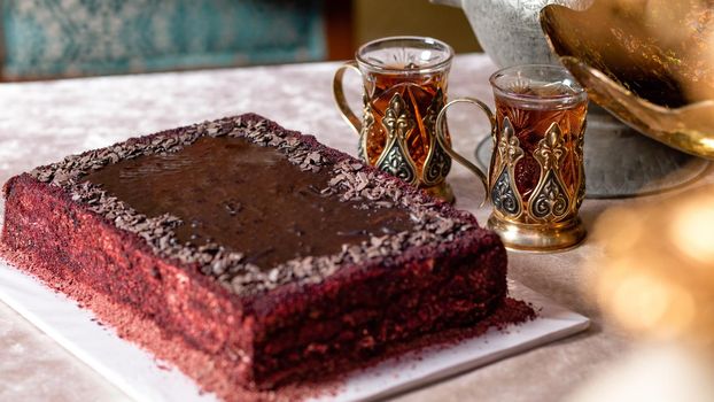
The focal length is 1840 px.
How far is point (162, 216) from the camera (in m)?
0.959
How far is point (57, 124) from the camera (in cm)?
124.6
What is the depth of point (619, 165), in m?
1.127
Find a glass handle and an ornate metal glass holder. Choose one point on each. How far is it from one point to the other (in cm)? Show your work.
Glass handle: pixel (453, 153), depth ≈ 105.8 cm
Ornate metal glass holder: pixel (533, 157), depth ≈ 102.0 cm
Difference in the image plane ≈ 4.2 cm
Depth difference = 105.8 − 102.0 = 3.8 cm
Straight-line distance = √(difference in the image plane² + depth difference²) = √(4.2² + 3.8²) = 5.7 cm
